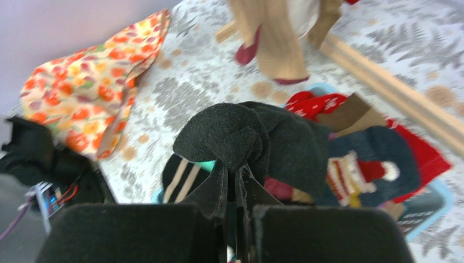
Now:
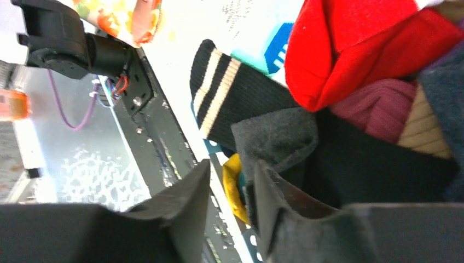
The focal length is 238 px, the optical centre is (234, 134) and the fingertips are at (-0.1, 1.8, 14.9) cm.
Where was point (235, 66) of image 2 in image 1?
[196, 169]
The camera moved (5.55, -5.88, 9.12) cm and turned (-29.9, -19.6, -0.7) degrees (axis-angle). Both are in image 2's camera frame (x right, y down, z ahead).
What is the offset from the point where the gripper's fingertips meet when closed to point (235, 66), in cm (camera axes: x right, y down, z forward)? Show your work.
Same point in image 1: (196, 169)
Lens distortion: small
With the camera's turn undone = (196, 169) rotated by (29.9, 19.6, 0.7) degrees = (281, 39)
Shift in x = 281 − 235 = 46 px
Pixels from centre = 281 − 234 = 47 px
Depth = (focal length × move right − pixels from centre × move ahead) / shift = (238 × 5.55 − 47 × 9.12) / 46 = (1320.9 − 428.64) / 46 = 892.26 / 46 = 19.4 cm
Right of the camera = (x − centre x) × depth / focal length = (235 − 234) × 19.4 / 238 = 0.1 cm
Down from the camera = (y − centre y) × depth / focal length = (66 − 134) × 19.4 / 238 = -5.5 cm
From the fingertips = (right, down, depth) − fingertips = (0.1, -5.5, 19.4) − (-0.1, 1.8, 14.9) = (0.2, -7.3, 4.5) cm
Between the fingers? no
